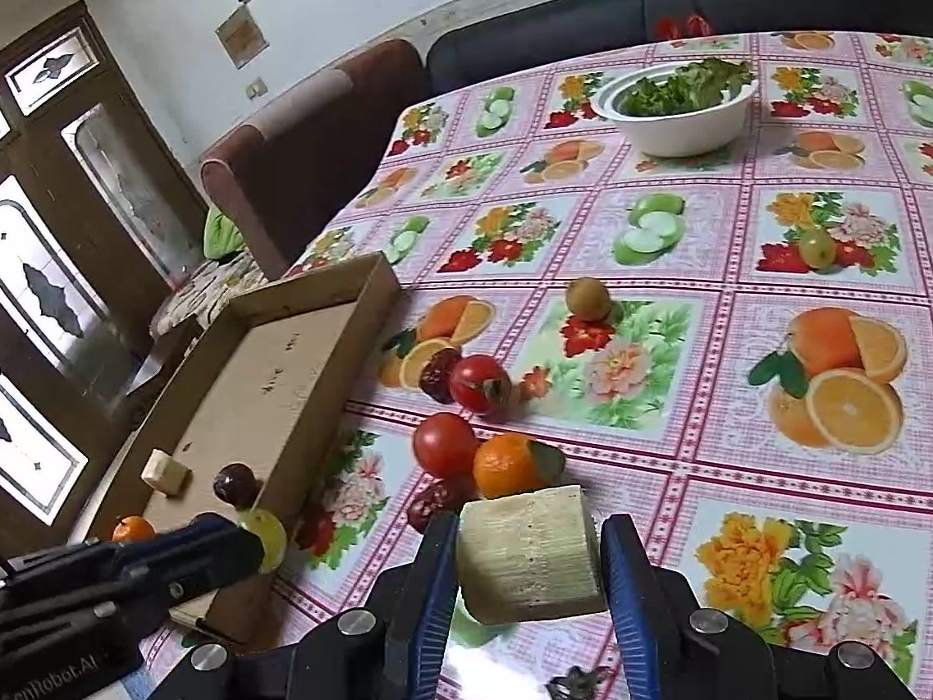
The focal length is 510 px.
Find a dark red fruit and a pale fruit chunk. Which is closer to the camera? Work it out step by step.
Dark red fruit: pixel (434, 382), depth ≈ 28.3 cm
Pale fruit chunk: pixel (525, 551), depth ≈ 11.2 cm
Depths: 11.2 < 28.3
Answer: pale fruit chunk
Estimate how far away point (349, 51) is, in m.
1.731
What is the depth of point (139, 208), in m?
2.331
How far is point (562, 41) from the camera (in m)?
1.270
